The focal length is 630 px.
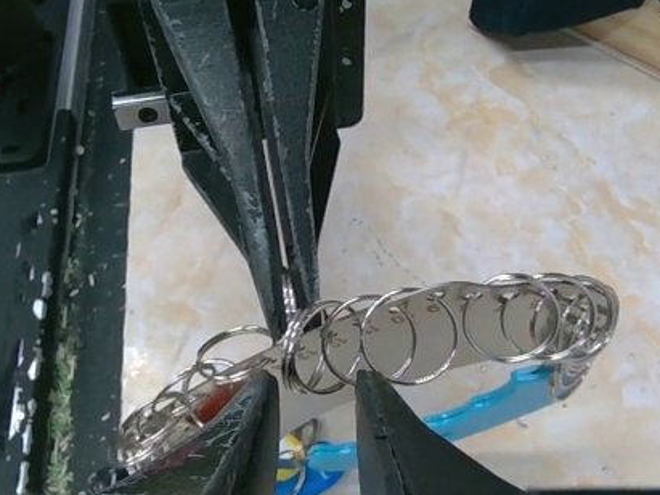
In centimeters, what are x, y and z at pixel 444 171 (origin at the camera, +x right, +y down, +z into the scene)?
(6.6, -4.4, 36.9)

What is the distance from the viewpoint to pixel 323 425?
0.941 ft

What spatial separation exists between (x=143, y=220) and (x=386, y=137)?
0.151 metres

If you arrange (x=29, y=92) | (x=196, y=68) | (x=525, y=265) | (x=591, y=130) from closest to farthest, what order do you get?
1. (x=196, y=68)
2. (x=525, y=265)
3. (x=591, y=130)
4. (x=29, y=92)

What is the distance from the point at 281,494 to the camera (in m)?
0.264

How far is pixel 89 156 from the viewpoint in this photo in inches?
15.99

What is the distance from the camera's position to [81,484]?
0.286 meters

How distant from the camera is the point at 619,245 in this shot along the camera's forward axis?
1.101ft

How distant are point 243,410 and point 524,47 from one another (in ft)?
1.244

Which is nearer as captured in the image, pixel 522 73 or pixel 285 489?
pixel 285 489

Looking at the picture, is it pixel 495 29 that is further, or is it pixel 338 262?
pixel 495 29

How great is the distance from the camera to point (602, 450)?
0.275m

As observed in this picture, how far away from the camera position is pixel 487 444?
0.279 metres

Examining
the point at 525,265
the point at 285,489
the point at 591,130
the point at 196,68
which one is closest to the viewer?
the point at 196,68

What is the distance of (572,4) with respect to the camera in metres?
0.379

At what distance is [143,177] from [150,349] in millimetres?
116

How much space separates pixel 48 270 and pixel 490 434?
0.246 meters

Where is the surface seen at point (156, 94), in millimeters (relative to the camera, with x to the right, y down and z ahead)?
(-54, -47, 200)

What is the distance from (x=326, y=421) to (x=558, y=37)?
30.2 centimetres

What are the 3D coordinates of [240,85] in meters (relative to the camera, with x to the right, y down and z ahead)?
(-0.021, -0.037, 0.149)

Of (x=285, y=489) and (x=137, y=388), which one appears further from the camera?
(x=137, y=388)

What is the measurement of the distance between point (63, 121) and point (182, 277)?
0.479 ft

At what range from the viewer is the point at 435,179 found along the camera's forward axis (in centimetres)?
36.6
